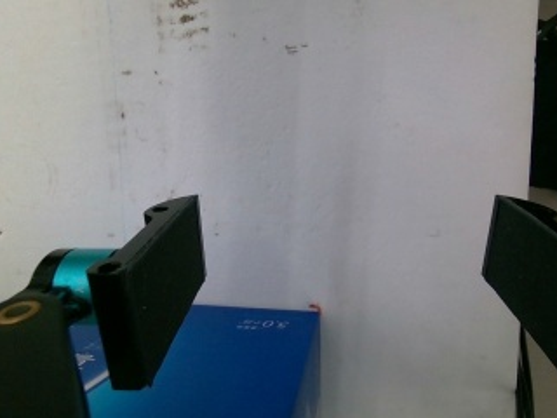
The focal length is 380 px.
Can you estimate how far the surface at (161, 56) is from the surface at (448, 190) (inches)?

about 9.0 inches

Compute the depth of the surface at (159, 115) in camera coordinates. Use inches.

about 11.4 inches

Tell me the distance from the camera to the surface at (448, 190). Use inches.

about 9.9 inches

which is nearer, the surface at (49, 319) or the surface at (161, 56)

the surface at (49, 319)

Find the distance between the surface at (155, 234) and the surface at (49, 319). Use inches.

about 0.9 inches

How much farther away does the surface at (556, 72) sit than the surface at (442, 296) (inches)?

about 2.7 inches

